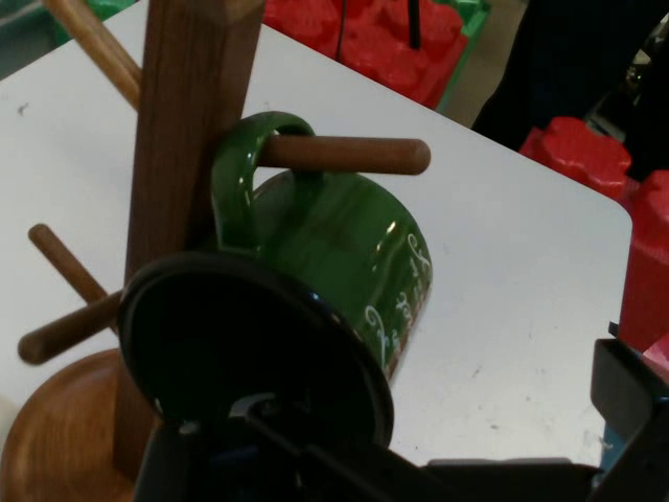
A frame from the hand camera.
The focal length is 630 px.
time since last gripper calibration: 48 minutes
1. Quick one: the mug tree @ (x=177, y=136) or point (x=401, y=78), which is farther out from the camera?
Point (x=401, y=78).
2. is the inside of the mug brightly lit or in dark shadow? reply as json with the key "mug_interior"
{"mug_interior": "dark shadow"}
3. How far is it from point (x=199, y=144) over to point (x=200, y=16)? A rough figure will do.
4 cm.
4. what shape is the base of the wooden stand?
round, like a disc
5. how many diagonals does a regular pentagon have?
a regular pentagon has five diagonals.
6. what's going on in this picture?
a green mug hangs by its handle from a peg on a wooden stand on a white table, with dark gripper parts close to the camera and big red blocks in the background.
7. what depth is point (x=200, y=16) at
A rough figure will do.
15 cm.
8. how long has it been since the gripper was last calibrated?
48 minutes
